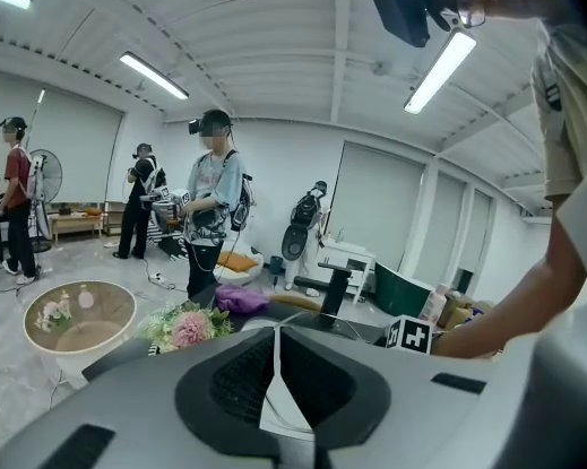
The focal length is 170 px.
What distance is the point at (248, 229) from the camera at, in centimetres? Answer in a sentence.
The point at (248, 229) lies at roughly 286.5 cm from the camera.
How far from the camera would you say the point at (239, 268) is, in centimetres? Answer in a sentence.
In camera coordinates, the point at (239, 268) has a depth of 200.3 cm.
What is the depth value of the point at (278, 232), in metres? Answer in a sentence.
Seen from the camera, the point at (278, 232) lies at a depth of 2.996 m.
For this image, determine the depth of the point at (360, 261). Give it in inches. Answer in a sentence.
In this image, the depth of the point at (360, 261) is roughly 96.9 in.
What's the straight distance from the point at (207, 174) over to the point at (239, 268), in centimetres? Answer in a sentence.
The segment joining the point at (207, 174) and the point at (239, 268) has a length of 128.9 cm.
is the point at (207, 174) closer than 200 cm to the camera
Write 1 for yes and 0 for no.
1
